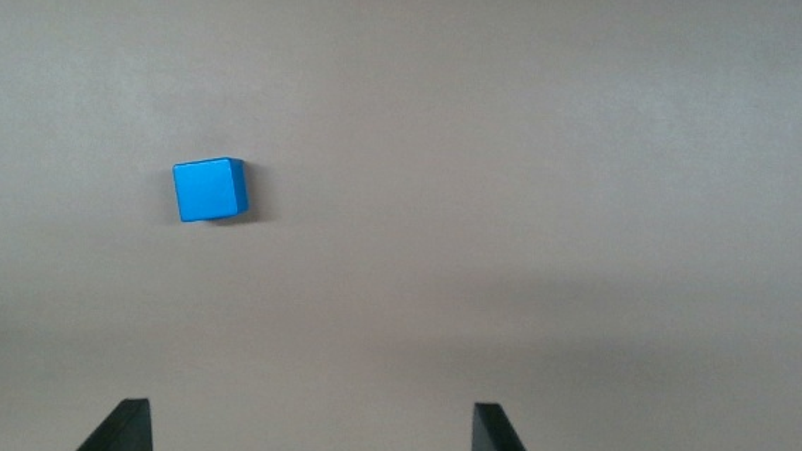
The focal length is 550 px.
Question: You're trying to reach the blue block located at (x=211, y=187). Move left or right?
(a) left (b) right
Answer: a

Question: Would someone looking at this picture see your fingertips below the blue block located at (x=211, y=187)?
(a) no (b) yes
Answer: b

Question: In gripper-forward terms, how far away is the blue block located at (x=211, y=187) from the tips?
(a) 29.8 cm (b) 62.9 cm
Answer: a

